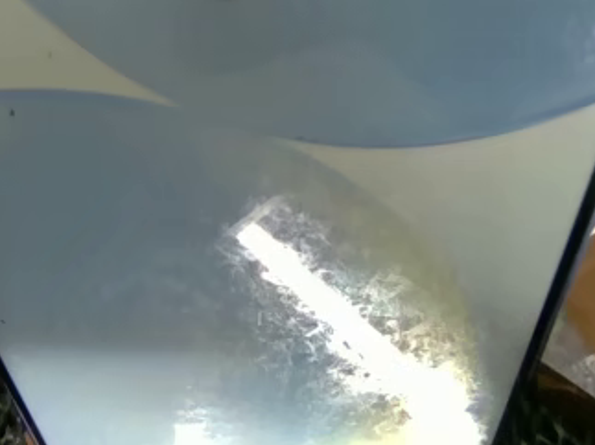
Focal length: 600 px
<question>How far must the end effector travel sideways and vertically to aim directly at the phone @ x=249, y=109, in millimeters? A rough figure will do.</question>
<answer>left: 1 mm, up: 52 mm</answer>
<question>What's the depth to the phone @ x=249, y=109, in millimeters? A rough figure will do.</question>
<answer>roughly 60 mm</answer>
